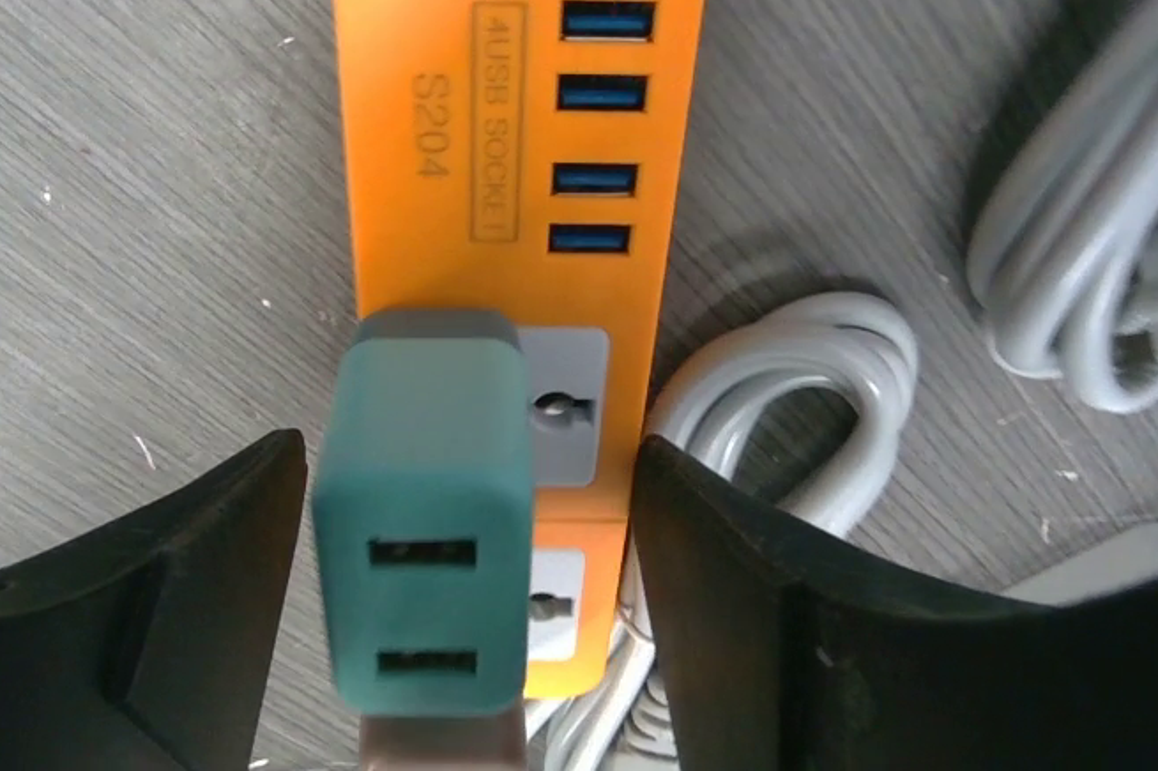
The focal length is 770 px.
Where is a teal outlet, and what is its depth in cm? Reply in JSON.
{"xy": [426, 457], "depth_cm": 9.5}
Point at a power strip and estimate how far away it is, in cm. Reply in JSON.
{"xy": [520, 23], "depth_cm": 9.9}
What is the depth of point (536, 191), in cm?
11.1
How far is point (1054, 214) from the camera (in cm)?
12.4
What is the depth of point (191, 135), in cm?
13.8
